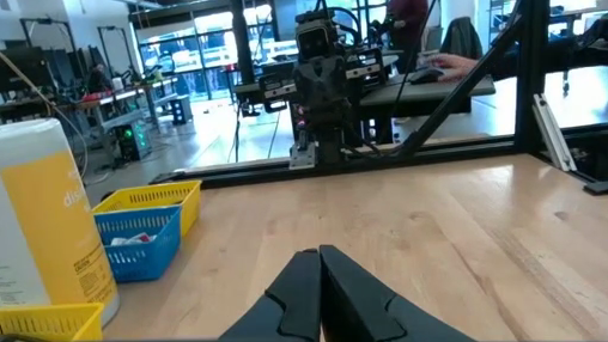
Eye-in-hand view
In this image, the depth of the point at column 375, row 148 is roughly 759 millimetres.
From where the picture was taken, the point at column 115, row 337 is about 363 millimetres away.
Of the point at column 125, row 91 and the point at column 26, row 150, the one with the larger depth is the point at column 125, row 91.
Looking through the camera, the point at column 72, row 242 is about 340 millimetres away.
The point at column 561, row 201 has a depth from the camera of 530 millimetres.
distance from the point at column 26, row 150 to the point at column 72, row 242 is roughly 92 millimetres
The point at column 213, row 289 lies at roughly 425 millimetres from the camera.
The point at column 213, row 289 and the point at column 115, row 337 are 110 millimetres apart.
